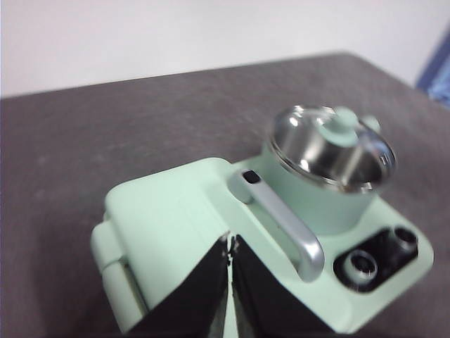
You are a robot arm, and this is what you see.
gripper advance to level with the lid	0.26 m
end effector lateral offset to the lid	right by 0.12 m
